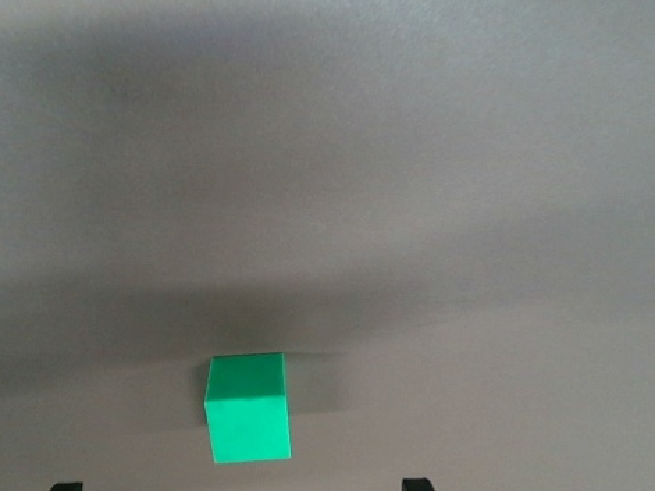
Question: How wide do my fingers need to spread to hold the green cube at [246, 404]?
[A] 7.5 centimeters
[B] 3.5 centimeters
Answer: [B] 3.5 centimeters

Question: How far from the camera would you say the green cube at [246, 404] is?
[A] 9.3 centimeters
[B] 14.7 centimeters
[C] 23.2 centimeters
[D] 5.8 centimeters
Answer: [C] 23.2 centimeters

